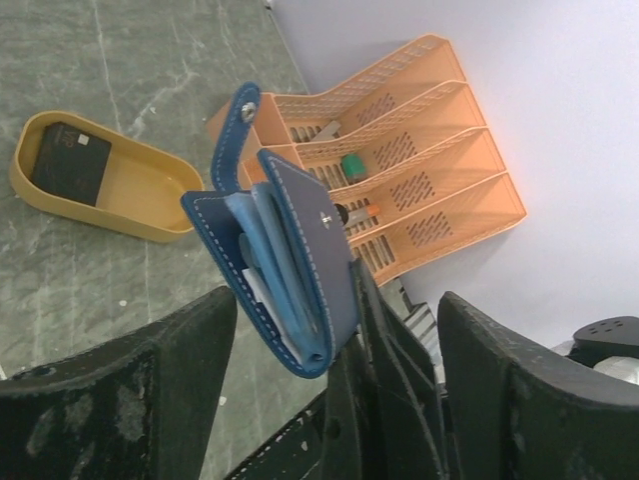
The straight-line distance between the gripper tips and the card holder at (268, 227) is 0.032 m.
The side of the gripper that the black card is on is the left.
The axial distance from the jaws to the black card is 0.247 m.
